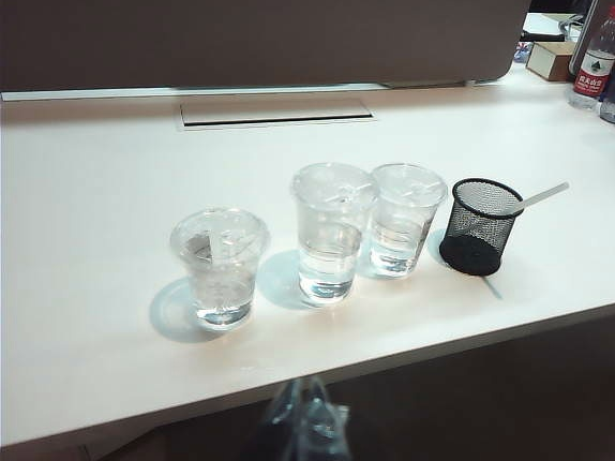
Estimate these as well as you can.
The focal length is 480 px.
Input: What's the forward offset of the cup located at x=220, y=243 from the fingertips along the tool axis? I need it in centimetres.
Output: Still 35.7 centimetres.
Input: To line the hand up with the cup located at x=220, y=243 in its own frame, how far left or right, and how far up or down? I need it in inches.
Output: To center the cup located at x=220, y=243 on the tool axis, the gripper moves 5.2 inches left and 7.9 inches down.
